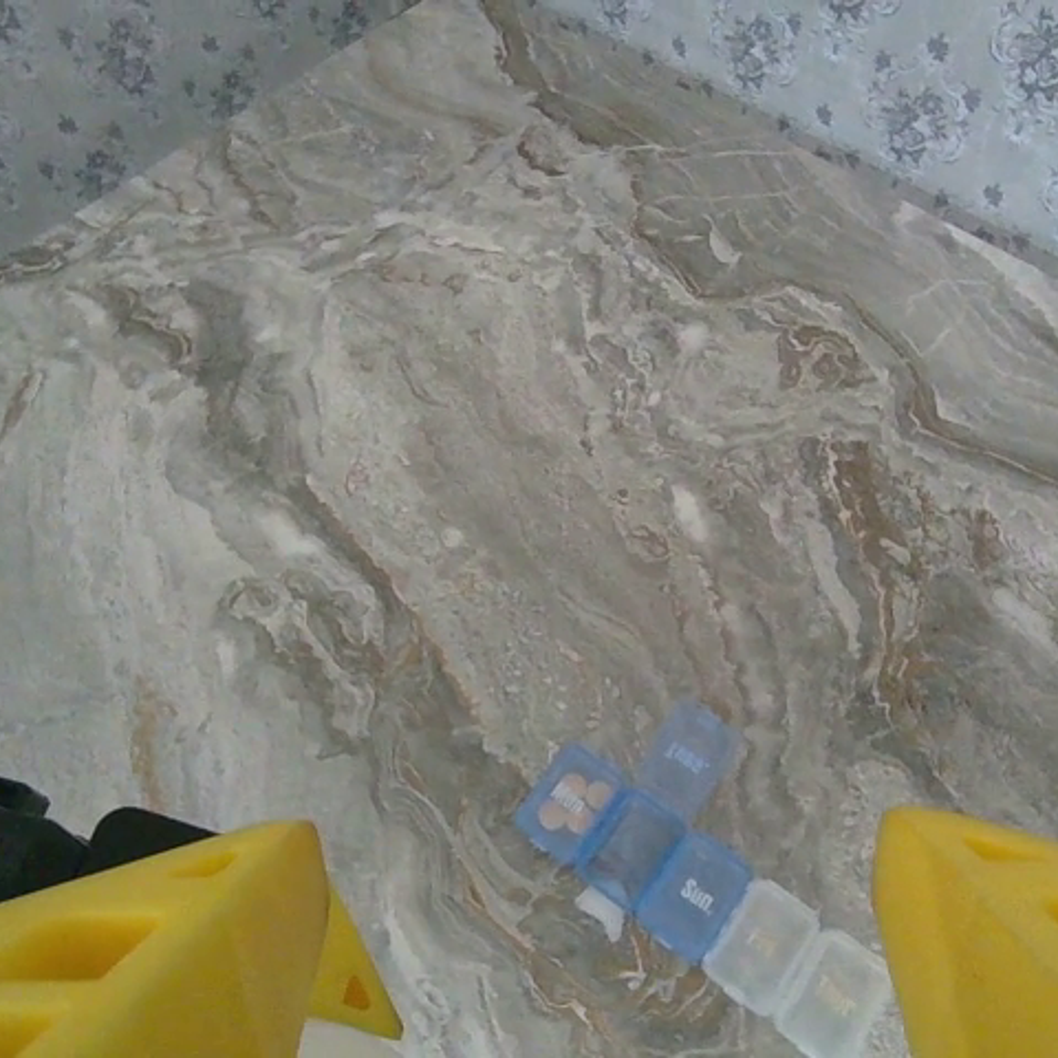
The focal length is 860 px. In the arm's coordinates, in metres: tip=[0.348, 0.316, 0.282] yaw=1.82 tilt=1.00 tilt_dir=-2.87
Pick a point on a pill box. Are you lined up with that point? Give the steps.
Pill box: pixel (699, 873)
Spot straight below the gripper: (630, 1003)
Offset right in the image ≈ 0.028 m
Offset up in the image ≈ 0.039 m
Image right, in the arm's axes = (cos(yaw), sin(yaw)) = (cos(1.82), sin(1.82)) = (-0.247, 0.969)
Image up, in the arm's axes = (-sin(yaw), cos(yaw)) = (-0.969, -0.247)
Move = offset right × image right + offset up × image up = 0.028 × (-0.247, 0.969) + 0.039 × (-0.969, -0.247) = (-0.045, 0.017) m
New position = tip + move = (0.348, 0.316) + (-0.045, 0.017) = (0.303, 0.333) m
Length of the move = √((-0.045)² + 0.017²) = 0.048 m
Lined up (within 0.02 m)? 0.048 ≥ 0.02, so no
